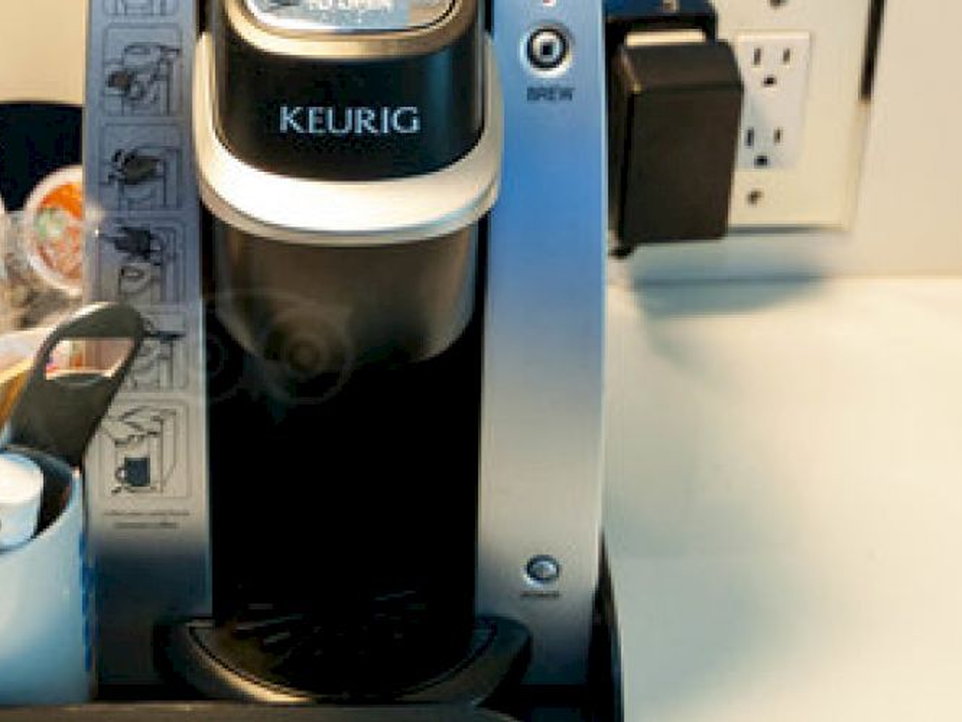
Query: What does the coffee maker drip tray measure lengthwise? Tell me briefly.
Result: The longest visible dimension of the coffee maker drip tray is 12.0 cm.
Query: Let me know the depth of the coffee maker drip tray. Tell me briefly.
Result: The coffee maker drip tray lies at roughly 102.4 cm from the camera.
